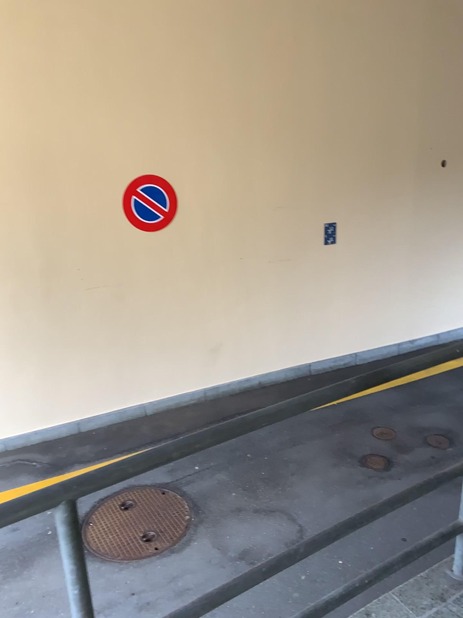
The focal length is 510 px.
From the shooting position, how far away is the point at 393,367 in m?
1.42

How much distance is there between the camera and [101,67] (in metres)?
4.12

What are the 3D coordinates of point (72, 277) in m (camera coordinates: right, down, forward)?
(-1.38, -0.21, 4.45)

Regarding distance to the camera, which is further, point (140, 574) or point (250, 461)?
point (250, 461)

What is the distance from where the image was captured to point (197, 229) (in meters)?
4.82

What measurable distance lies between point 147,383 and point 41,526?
1.69 metres

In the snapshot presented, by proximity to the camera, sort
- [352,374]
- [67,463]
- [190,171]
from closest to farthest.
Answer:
1. [352,374]
2. [67,463]
3. [190,171]

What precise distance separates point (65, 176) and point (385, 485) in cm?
348

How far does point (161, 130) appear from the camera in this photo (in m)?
4.44

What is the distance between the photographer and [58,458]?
4.42 m

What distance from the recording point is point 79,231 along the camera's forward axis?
4379 mm

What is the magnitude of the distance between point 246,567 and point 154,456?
2.37m

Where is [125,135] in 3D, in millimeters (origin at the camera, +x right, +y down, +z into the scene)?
(-888, -1411, 4328)

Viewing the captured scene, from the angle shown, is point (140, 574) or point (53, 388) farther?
point (53, 388)

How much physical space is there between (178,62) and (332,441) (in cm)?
348

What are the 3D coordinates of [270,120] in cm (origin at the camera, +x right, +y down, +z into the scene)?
(37, -171, 483)

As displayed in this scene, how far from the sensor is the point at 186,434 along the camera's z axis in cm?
112

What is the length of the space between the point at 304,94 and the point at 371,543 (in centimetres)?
390

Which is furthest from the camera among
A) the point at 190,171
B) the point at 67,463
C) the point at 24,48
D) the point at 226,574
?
the point at 190,171

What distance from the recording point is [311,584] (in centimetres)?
299

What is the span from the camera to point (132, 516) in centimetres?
364

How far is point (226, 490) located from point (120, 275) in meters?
2.07

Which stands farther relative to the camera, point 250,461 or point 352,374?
point 250,461
